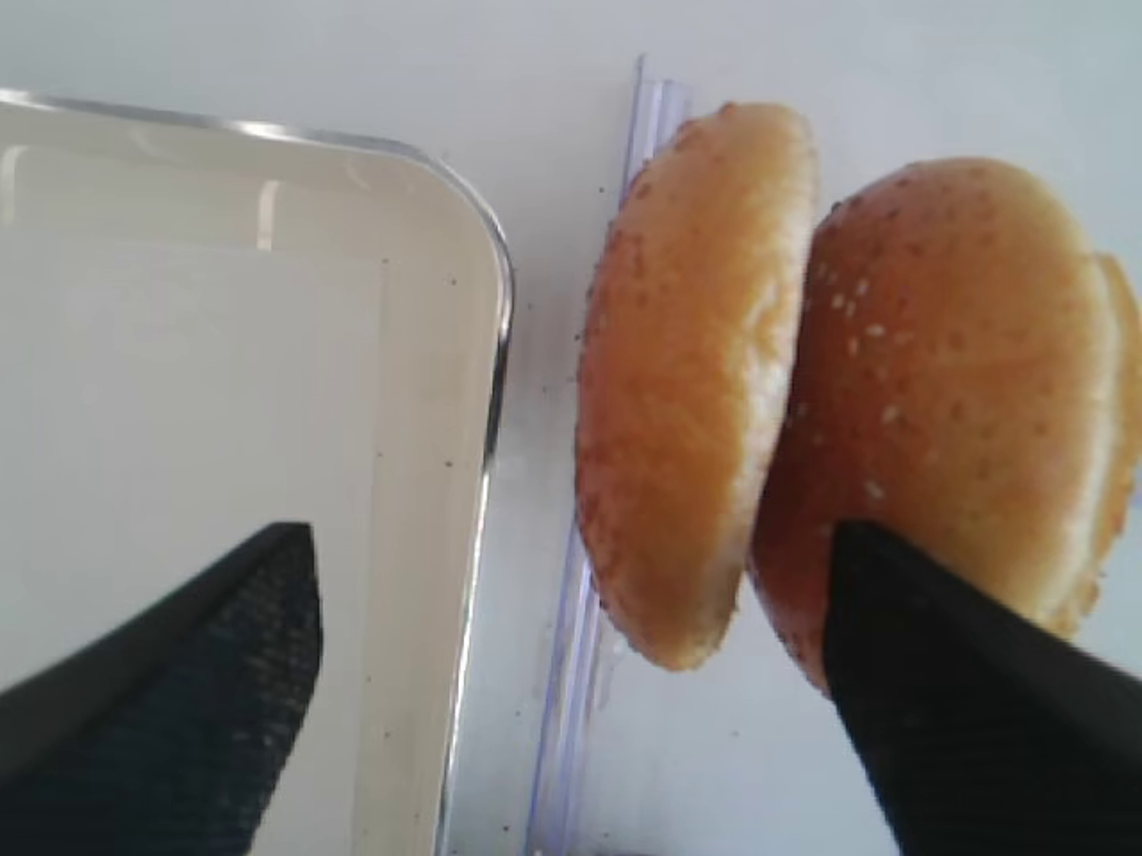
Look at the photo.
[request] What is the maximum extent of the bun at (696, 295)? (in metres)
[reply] 0.081
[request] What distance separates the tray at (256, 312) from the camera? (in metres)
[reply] 0.201
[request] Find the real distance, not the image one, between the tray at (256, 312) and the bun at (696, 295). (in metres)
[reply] 0.129
